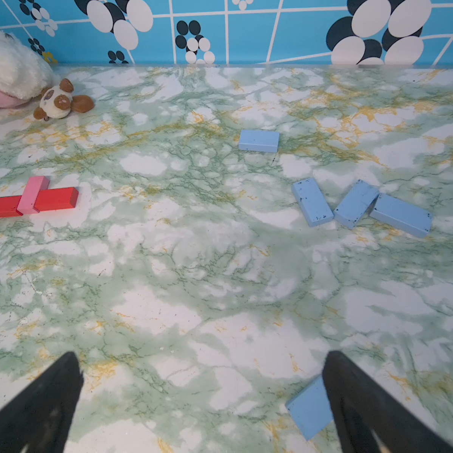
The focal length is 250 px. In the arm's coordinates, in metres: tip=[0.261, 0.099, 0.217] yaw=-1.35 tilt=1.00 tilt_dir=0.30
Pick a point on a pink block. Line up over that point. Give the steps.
Pink block: at (36, 184)
Spot straight below the gripper: (218, 376)
Error right in the image: about -0.289 m
Error up in the image: about 0.254 m
Image right, in the arm's axes = (cos(yaw), sin(yaw)) = (cos(-1.35), sin(-1.35)) = (0.219, -0.976)
Image up, in the arm's axes = (-sin(yaw), cos(yaw)) = (0.976, 0.219)
Move = error right * image right + error up * image up = -0.289 * (0.219, -0.976) + 0.254 * (0.976, 0.219) = (0.185, 0.338) m
Goal = tip + move = (0.261, 0.099) + (0.185, 0.338) = (0.446, 0.437) m
Distance to move = sqrt(0.185^2 + 0.338^2) = 0.385 m
Lined up before moving (within 0.02 m)? 0.385 >= 0.02, so no
